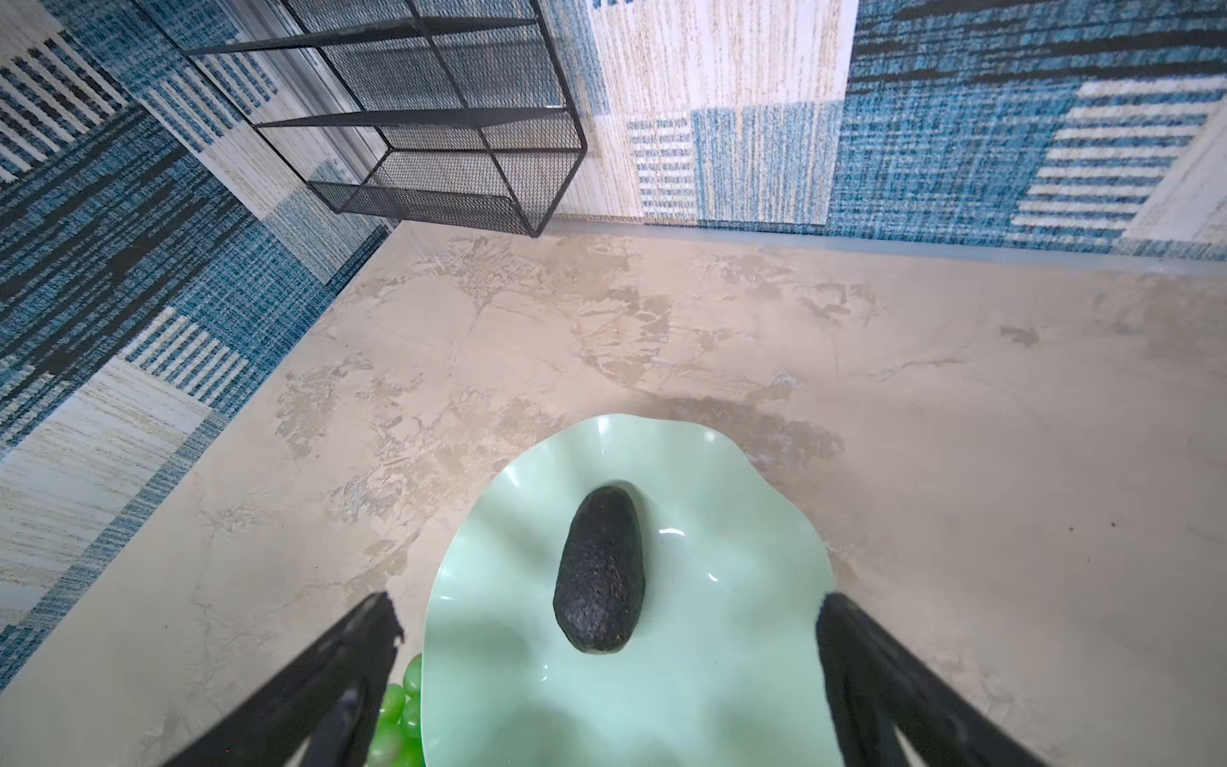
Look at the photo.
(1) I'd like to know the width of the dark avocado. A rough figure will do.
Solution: 5 cm
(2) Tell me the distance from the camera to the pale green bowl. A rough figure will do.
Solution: 25 cm
